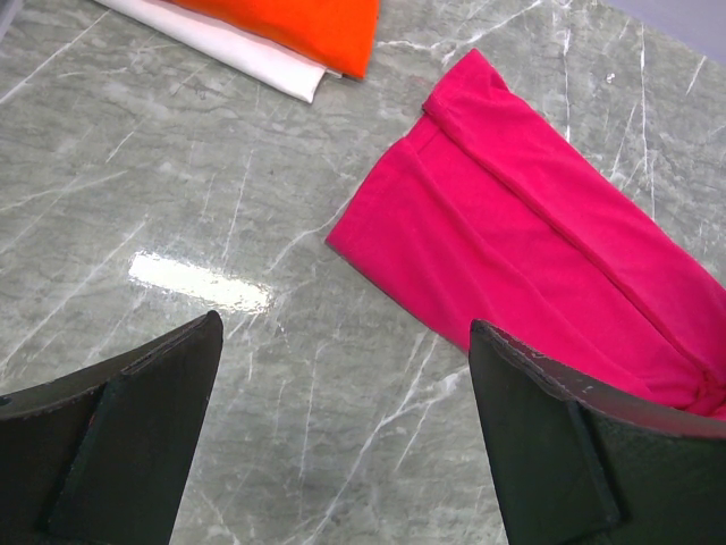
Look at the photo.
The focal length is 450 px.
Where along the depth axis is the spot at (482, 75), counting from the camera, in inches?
16 in
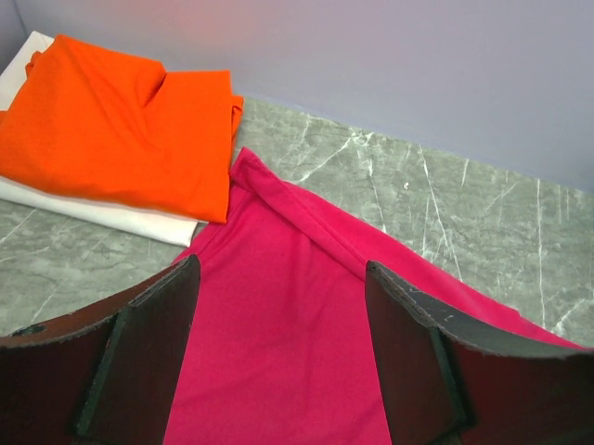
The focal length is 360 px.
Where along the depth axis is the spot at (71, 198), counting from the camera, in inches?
15 in
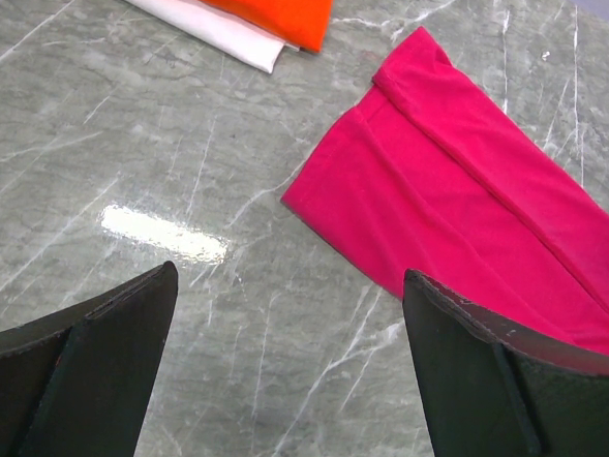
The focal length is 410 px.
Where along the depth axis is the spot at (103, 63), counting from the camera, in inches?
13 in
